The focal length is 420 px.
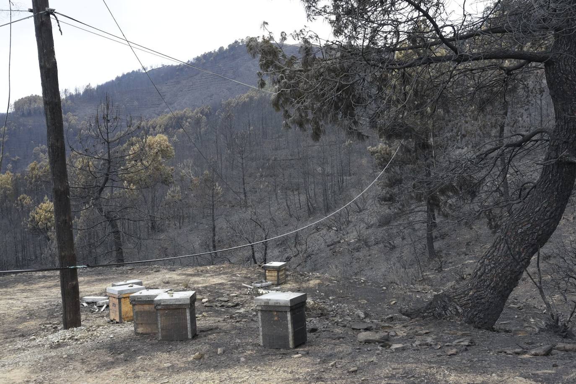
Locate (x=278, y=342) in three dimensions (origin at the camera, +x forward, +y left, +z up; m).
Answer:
(4.79, 0.10, -1.72)

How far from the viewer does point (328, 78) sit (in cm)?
635

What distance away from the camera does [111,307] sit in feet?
21.9

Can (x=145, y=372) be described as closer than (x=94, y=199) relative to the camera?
Yes

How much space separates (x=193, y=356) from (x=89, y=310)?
12.9ft

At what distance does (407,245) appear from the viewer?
2048cm

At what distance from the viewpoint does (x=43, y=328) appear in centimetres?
688

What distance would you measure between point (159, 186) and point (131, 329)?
134 feet

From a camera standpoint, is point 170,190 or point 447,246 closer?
point 447,246

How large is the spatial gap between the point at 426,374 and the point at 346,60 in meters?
4.31

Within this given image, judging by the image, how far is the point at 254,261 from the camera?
48.8 ft

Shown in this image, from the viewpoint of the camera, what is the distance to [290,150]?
206 feet

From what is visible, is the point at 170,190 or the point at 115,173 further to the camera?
the point at 170,190

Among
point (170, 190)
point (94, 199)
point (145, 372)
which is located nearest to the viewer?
point (145, 372)

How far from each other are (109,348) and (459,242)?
16.3 meters

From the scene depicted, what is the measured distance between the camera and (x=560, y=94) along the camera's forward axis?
533cm

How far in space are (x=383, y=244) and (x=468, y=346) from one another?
1712cm

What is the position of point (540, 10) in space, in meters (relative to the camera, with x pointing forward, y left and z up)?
(4.70, -2.82, 2.02)

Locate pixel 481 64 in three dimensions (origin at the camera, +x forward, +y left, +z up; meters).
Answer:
(8.45, -3.89, 2.56)

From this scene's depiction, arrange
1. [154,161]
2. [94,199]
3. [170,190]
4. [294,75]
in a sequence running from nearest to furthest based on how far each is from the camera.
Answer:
[294,75] → [94,199] → [154,161] → [170,190]

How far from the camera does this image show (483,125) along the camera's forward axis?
1294 cm

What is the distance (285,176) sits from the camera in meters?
53.5

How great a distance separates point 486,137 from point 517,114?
2.28 m
